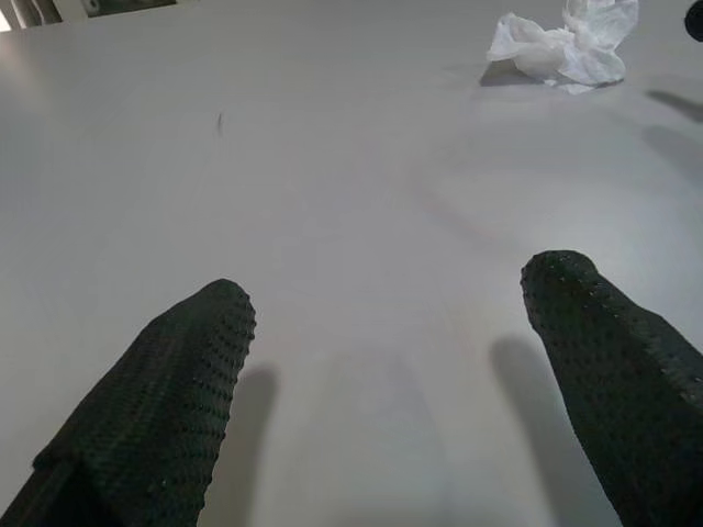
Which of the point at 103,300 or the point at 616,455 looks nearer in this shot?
the point at 616,455

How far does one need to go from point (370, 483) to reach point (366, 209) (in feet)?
0.37

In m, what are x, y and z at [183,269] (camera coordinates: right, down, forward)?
(-0.066, 0.003, 0.174)

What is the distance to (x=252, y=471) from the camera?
11.4 centimetres

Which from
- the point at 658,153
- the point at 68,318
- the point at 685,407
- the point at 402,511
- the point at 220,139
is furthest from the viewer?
the point at 220,139

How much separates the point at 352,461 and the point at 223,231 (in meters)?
0.11

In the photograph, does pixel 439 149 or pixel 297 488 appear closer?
pixel 297 488

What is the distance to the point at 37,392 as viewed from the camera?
13.6cm

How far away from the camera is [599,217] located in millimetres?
173

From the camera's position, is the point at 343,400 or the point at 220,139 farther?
the point at 220,139

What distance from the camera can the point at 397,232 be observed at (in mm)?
178

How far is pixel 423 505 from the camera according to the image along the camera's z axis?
4.06 inches

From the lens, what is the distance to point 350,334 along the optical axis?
0.464ft

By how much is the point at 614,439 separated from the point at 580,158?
0.17m

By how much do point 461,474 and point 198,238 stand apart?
0.14m

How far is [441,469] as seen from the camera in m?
0.11

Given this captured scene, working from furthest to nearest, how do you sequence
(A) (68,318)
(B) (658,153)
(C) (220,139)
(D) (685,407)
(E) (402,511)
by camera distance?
(C) (220,139), (B) (658,153), (A) (68,318), (E) (402,511), (D) (685,407)

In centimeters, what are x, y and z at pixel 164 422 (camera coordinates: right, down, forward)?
(-2.6, 2.2, 6.2)

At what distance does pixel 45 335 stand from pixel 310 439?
103 millimetres

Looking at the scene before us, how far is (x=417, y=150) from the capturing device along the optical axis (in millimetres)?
227

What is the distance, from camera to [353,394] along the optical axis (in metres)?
0.13

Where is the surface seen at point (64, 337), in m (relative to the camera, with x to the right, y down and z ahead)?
(-0.099, 0.026, 0.152)

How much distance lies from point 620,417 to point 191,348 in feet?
0.22
